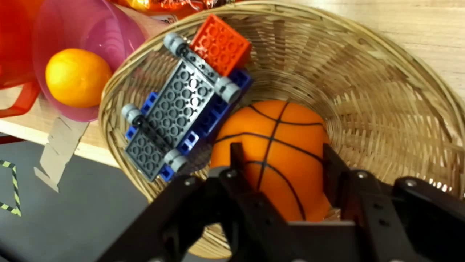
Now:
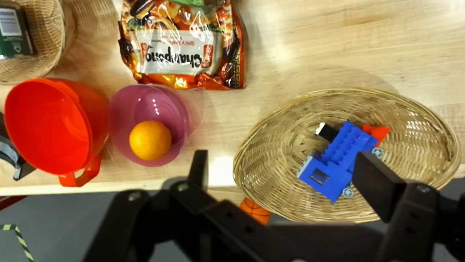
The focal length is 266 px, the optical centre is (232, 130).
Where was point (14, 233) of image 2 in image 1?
[11, 173]
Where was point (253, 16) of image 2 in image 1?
out of view
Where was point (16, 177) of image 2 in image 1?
out of view
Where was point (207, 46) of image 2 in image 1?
out of view
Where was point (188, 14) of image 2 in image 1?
out of view
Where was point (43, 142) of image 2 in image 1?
out of view
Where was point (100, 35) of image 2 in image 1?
out of view
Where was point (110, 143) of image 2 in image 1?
hidden
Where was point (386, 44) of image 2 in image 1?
out of view
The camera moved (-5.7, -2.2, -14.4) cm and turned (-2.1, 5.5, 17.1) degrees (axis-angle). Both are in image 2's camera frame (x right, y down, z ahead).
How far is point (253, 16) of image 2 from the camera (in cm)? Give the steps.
In image 1: out of view, so can't triangulate
Depth by eye ≈ 33.5 cm
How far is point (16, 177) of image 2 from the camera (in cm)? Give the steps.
In image 1: out of view, so can't triangulate
Depth by eye ≈ 43.0 cm
